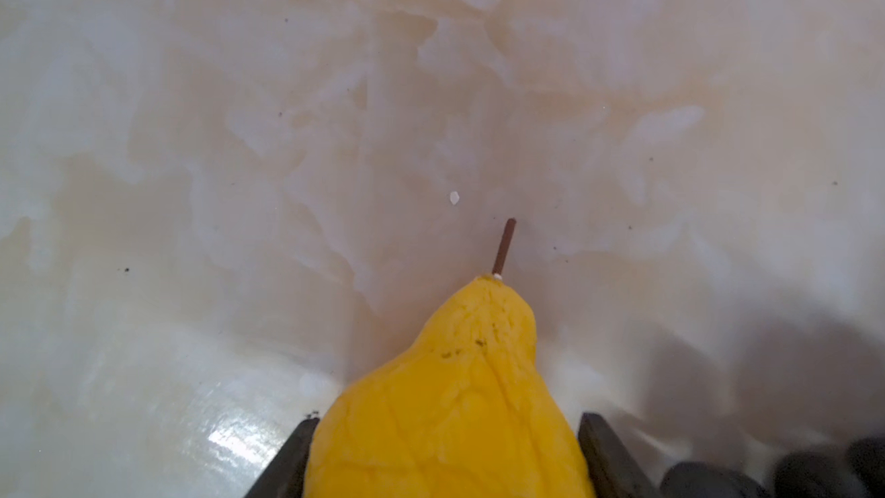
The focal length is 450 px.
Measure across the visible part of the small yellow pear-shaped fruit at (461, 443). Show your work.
Physical span ~ 4.4 cm
Opposite edges: (312, 443), (577, 443)
Apparent span = 577 - 312 = 265 px
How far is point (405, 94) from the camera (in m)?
0.103
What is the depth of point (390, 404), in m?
0.074
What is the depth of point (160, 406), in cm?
10.7
